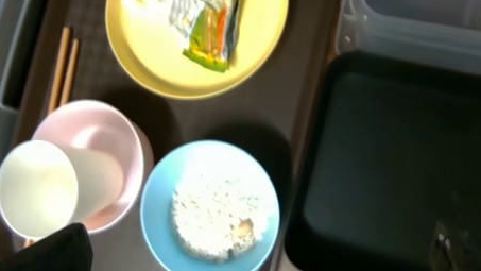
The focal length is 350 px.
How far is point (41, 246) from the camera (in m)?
0.080
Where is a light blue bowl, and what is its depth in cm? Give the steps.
Position in the image: (201, 154)
Edge pixels: (140, 214), (278, 214)
Size in pixels = 278 − 140 = 138 px
Real size ≈ 12.1 cm
Distance = focal length × real size / size in pixels = 350 × 12.1 / 138 = 30.7 cm
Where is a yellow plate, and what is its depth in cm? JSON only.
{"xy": [147, 48], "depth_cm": 35.3}
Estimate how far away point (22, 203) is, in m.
0.287
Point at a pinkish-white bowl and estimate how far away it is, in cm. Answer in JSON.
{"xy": [85, 125], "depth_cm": 33.1}
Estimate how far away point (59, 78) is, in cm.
36.9
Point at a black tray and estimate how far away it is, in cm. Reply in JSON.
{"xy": [453, 148], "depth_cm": 29.9}
